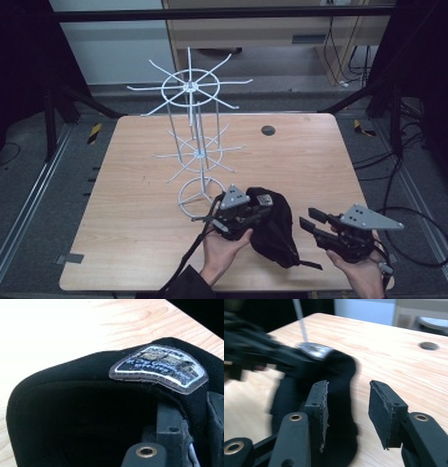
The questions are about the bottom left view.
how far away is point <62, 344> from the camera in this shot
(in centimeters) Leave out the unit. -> 32.4
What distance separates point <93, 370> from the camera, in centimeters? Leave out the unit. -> 10.7
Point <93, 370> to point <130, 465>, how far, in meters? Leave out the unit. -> 0.051
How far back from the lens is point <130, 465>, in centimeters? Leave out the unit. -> 6.5
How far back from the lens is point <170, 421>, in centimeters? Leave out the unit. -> 8.0
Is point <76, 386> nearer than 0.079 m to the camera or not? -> No.
